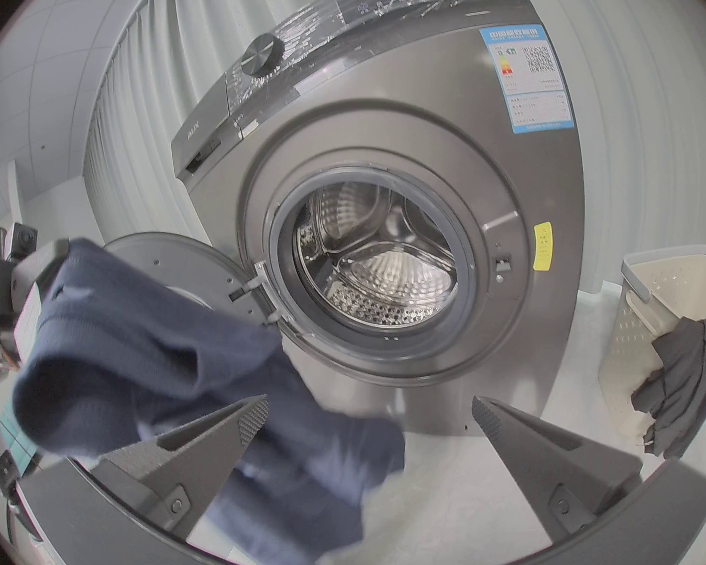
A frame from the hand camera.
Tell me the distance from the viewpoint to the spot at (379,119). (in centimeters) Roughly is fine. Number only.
20

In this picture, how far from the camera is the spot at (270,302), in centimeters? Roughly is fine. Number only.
42

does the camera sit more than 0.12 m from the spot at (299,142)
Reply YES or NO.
YES

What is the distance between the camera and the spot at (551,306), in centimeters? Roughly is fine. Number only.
21

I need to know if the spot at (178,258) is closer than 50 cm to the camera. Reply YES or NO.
YES

